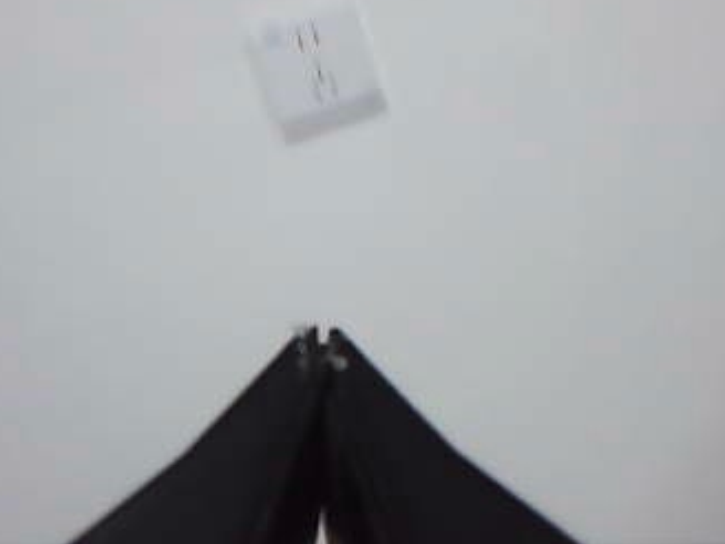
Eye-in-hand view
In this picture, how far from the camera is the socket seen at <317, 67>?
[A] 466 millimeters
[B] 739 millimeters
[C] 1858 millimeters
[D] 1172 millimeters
[B]

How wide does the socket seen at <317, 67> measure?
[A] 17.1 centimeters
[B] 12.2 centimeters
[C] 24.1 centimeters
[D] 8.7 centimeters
[D]

